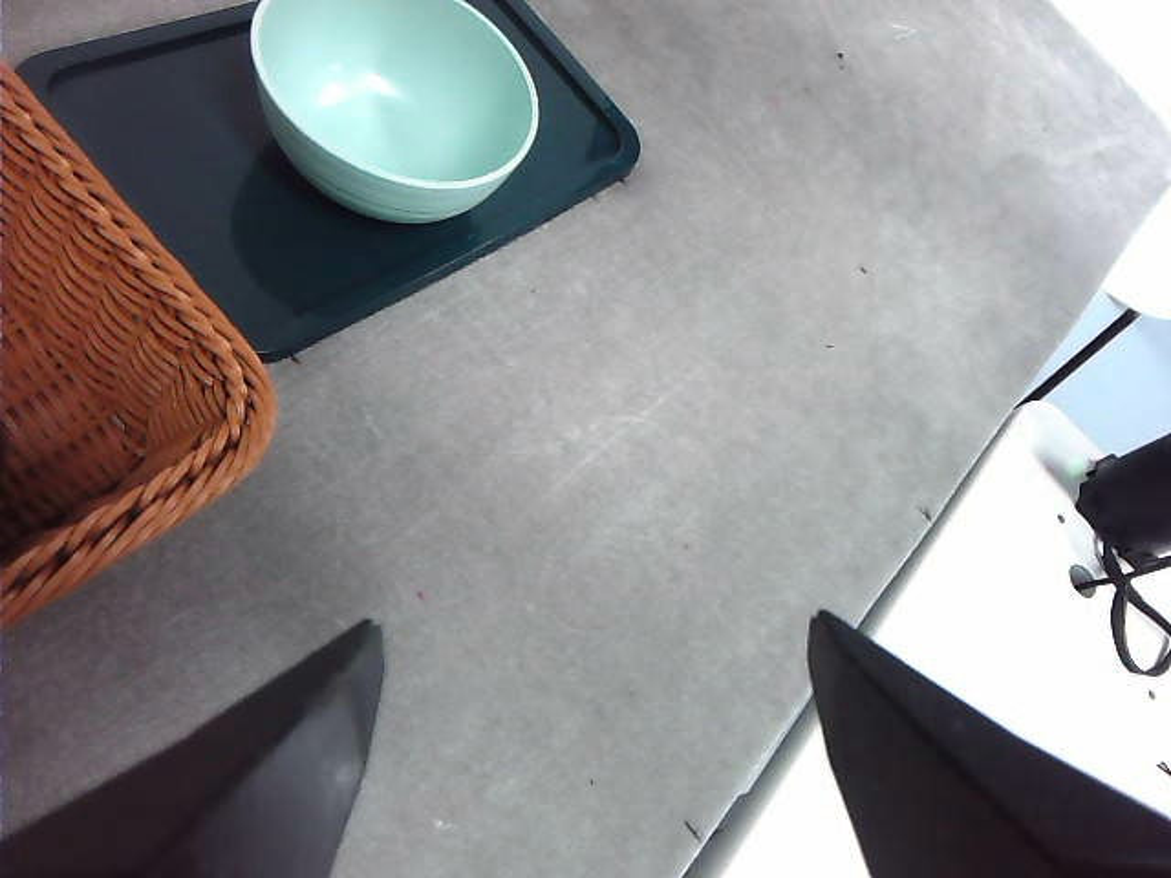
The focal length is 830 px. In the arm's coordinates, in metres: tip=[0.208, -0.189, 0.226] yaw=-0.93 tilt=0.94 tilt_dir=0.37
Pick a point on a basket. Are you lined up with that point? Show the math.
Basket: pixel (112, 401)
Where the gripper would land, going straight down: (398, 810)
Gap right in the picture ≈ -0.118 m
Gap up in the picture ≈ 0.126 m
Picture right, in the arm's axes = (cos(yaw), sin(yaw)) = (cos(-0.93), sin(-0.93)) = (0.598, -0.802)
Picture up, in the arm's axes = (-sin(yaw), cos(yaw)) = (0.802, 0.598)
Move = gap right × picture right + gap up × picture up = -0.118 × (0.598, -0.802) + 0.126 × (0.802, 0.598) = (0.030, 0.170) m
New position = tip + move = (0.208, -0.189) + (0.030, 0.170) = (0.238, -0.019) m
Length of the move = √(0.030² + 0.170²) = 0.173 m
Lined up (within 0.02 m)? 0.173 ≥ 0.02, so no
